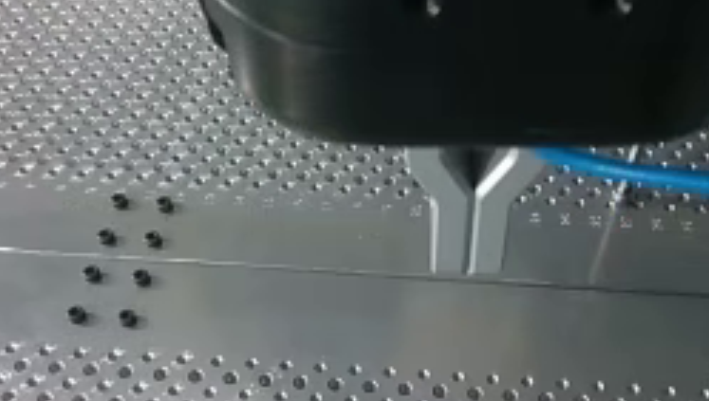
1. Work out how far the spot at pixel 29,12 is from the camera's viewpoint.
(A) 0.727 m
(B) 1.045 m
A
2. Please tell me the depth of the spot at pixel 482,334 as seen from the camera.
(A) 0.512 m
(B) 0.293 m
A
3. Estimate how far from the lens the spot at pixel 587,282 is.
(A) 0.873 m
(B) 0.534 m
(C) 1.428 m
B
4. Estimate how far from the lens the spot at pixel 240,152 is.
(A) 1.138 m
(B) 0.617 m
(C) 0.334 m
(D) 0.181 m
B
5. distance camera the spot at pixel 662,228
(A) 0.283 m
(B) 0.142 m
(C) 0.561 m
C
